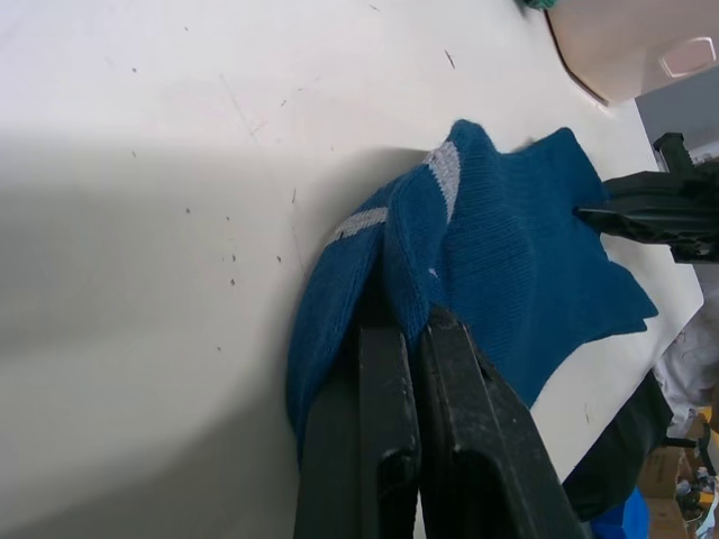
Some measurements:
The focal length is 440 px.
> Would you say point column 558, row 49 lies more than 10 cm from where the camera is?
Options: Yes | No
Yes
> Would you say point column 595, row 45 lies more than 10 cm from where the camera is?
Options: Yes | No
Yes
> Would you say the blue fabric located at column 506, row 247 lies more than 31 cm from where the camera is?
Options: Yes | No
No
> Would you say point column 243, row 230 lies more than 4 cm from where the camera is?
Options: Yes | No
Yes
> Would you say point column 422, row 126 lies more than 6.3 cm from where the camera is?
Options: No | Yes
Yes
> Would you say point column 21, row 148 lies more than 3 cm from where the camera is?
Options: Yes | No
Yes
